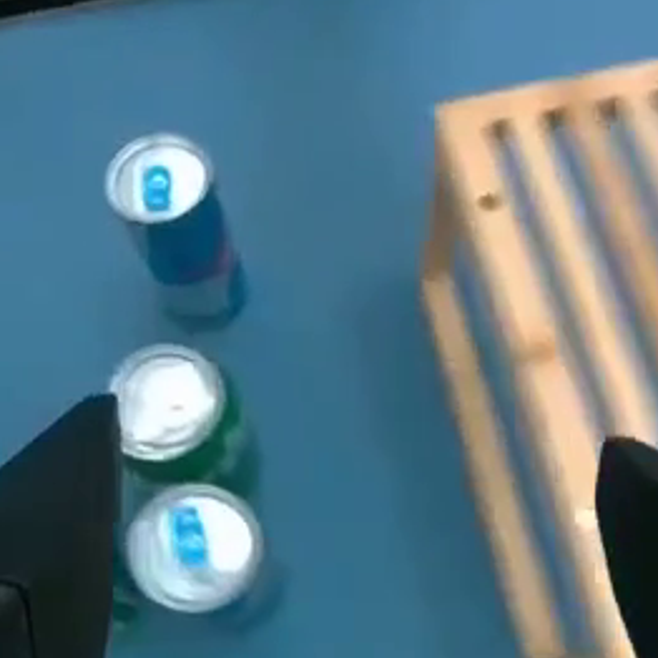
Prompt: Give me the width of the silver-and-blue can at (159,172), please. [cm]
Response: ~4.5cm

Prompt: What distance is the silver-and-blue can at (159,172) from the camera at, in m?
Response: ~0.406m

